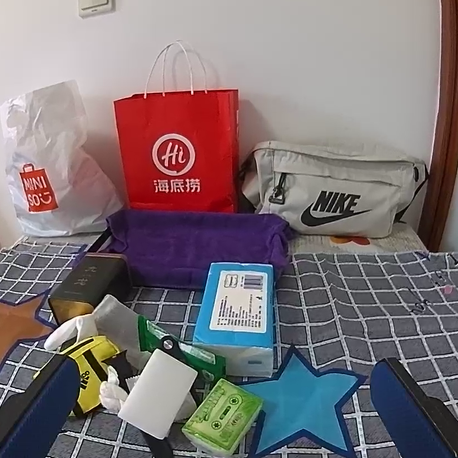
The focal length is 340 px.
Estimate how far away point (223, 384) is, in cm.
34.4
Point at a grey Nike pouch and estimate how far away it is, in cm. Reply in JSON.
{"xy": [324, 191], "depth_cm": 63.0}
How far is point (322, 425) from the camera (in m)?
0.321
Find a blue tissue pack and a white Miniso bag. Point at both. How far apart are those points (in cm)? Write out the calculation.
Blue tissue pack: pixel (235, 319), depth ≈ 39.3 cm
White Miniso bag: pixel (62, 193), depth ≈ 61.0 cm
Offset in the image plane ≈ 38.5 cm
Depth offset = 61.0 - 39.3 = 21.7 cm
Total distance = √(offset in the image plane² + depth offset²) = √(38.5² + 21.7²) = 44.2 cm
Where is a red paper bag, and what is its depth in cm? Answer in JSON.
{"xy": [177, 138], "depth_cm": 62.3}
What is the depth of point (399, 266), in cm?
57.4
